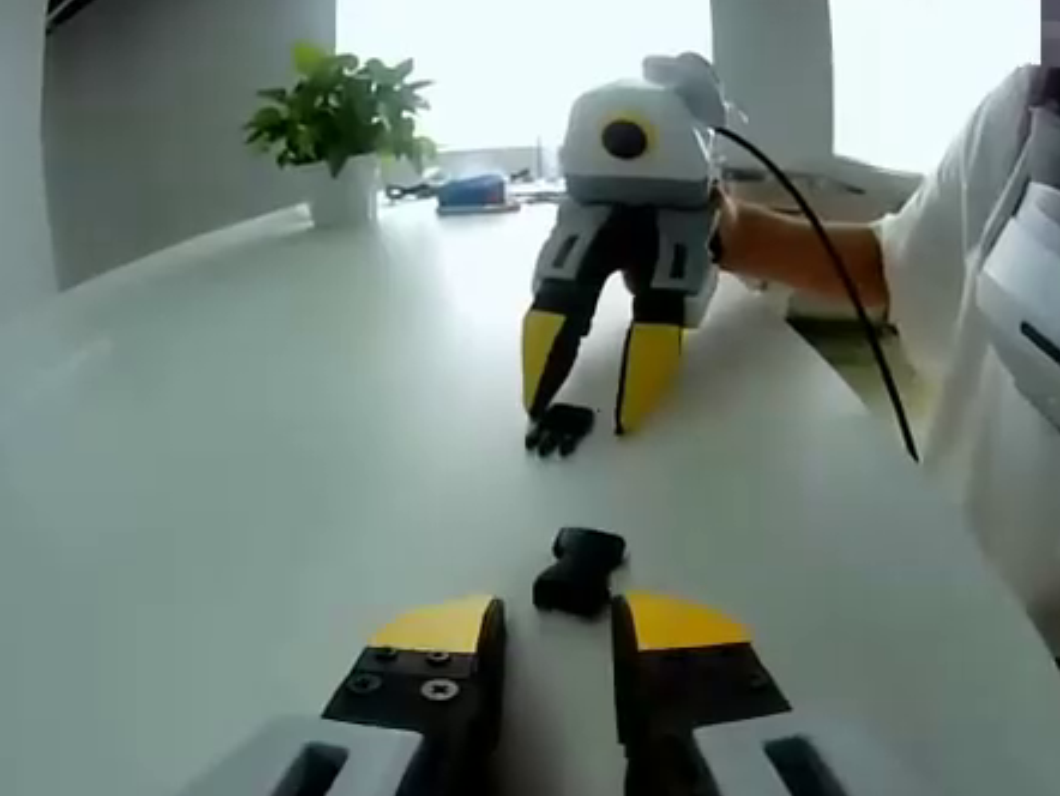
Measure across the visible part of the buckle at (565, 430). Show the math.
Real span ~ 2.7 cm
Edge pixels: (528, 430), (591, 430)
Span in the image = 591 - 528 = 63 px
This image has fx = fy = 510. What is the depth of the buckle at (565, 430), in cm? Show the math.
Depth = focal length * real span / span in the image = 510 * 2.7 / 63 = 21.9 cm
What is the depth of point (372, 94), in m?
0.822
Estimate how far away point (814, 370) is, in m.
0.267
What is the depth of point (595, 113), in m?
0.231
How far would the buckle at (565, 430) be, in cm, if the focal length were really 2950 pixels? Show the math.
Depth = focal length * real span / span in the image = 2950 * 2.7 / 63 = 126.4 cm
